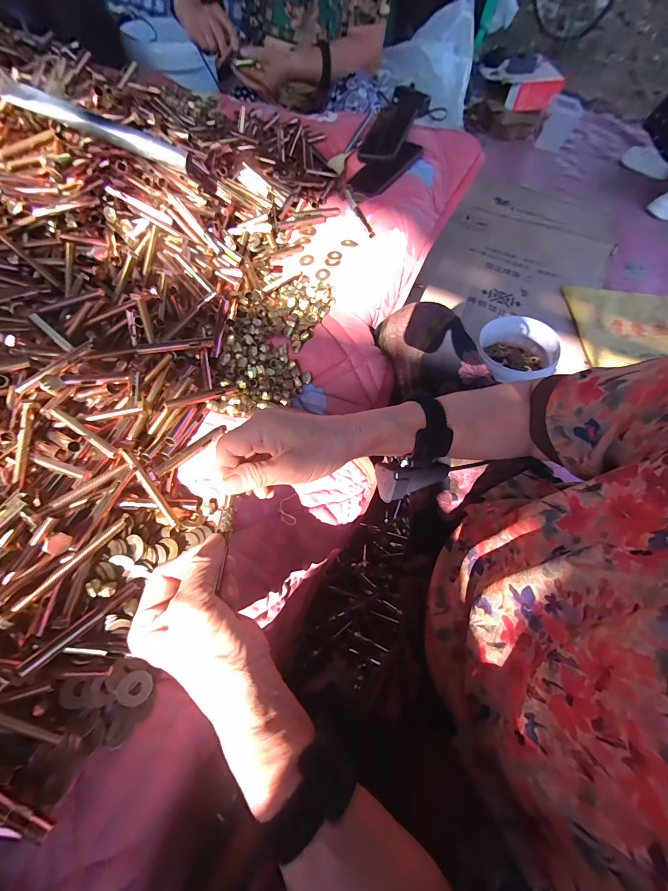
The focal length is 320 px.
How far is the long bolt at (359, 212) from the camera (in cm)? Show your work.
Endpoints: (345, 188), (371, 238)
Physical span ≈ 9.8 cm
Apparent span = √((371 − 345)² + (238 − 188)²) = 56 px
Depth = focal length × physical span / apparent span = 320 × 9.8 / 56 = 56.0 cm
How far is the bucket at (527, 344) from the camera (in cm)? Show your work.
Endpoints: (478, 349), (560, 349)
Physical span ≈ 22.7 cm
Apparent span = 560 − 478 = 82 px
Depth = focal length × physical span / apparent span = 320 × 22.7 / 82 = 88.6 cm
